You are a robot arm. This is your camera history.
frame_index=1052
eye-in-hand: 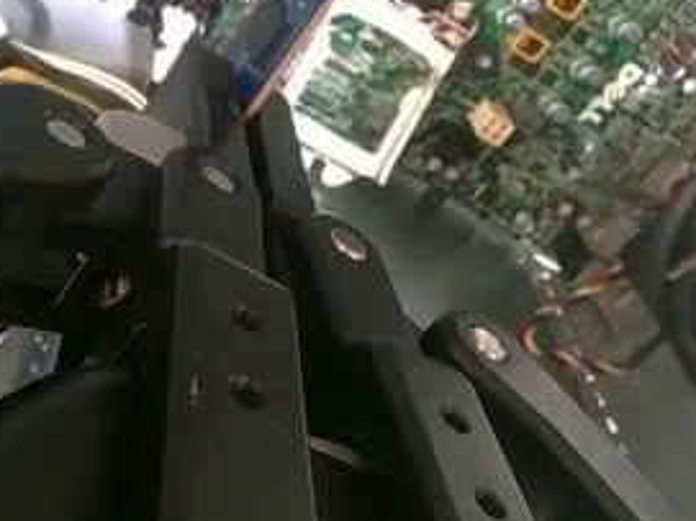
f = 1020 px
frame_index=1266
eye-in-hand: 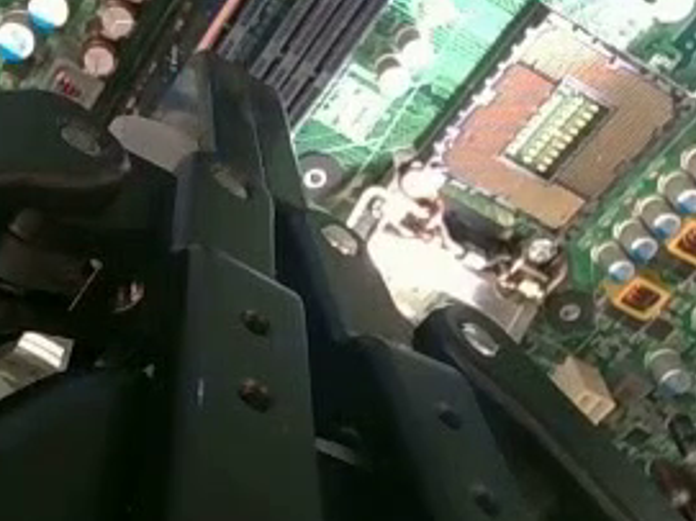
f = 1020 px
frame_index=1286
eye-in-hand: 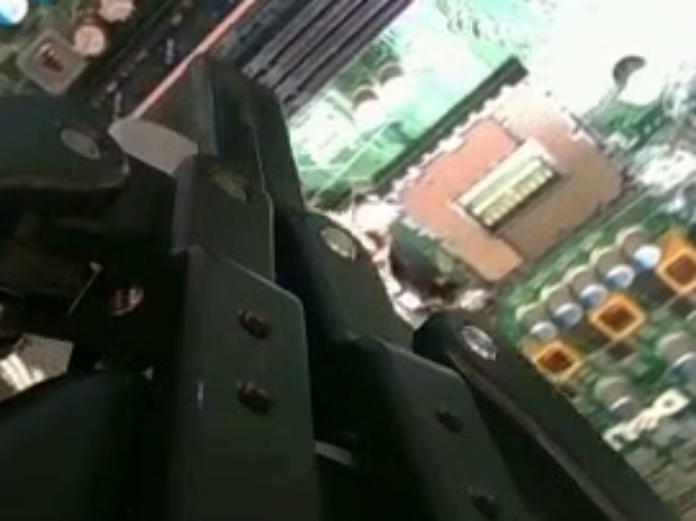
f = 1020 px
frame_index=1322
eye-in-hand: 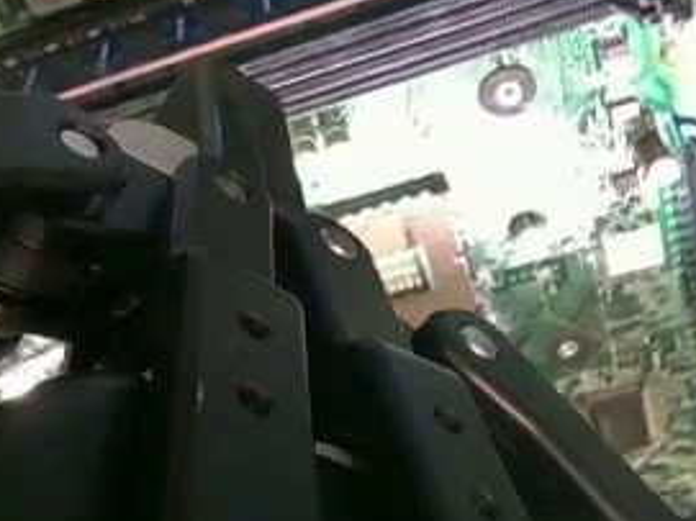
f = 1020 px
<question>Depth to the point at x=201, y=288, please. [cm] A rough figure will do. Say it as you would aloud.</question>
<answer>Nine centimetres.</answer>
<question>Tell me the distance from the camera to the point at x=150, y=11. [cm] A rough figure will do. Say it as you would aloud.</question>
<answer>Eighteen centimetres.</answer>
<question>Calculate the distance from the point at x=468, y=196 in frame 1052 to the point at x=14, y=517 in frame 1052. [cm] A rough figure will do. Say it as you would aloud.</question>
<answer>Thirty-three centimetres.</answer>
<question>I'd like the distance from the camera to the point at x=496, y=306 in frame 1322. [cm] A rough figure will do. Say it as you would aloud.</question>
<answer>Twenty-five centimetres.</answer>
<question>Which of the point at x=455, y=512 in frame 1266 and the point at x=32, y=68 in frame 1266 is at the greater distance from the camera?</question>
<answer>The point at x=32, y=68 in frame 1266.</answer>
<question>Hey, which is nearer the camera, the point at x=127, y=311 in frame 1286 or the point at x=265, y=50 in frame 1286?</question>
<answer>The point at x=127, y=311 in frame 1286.</answer>
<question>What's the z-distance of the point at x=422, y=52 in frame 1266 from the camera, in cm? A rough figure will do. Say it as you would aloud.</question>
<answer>Twenty-one centimetres.</answer>
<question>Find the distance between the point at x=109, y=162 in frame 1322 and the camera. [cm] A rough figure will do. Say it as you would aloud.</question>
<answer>Eleven centimetres.</answer>
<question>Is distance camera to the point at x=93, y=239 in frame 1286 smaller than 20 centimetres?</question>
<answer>Yes.</answer>
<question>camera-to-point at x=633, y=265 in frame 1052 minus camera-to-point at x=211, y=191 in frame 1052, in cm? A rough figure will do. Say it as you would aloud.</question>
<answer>Twenty-three centimetres.</answer>
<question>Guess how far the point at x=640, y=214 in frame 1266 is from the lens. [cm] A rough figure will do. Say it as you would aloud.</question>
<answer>Twenty-four centimetres.</answer>
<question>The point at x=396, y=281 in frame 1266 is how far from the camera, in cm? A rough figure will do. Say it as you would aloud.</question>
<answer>Twenty-four centimetres.</answer>
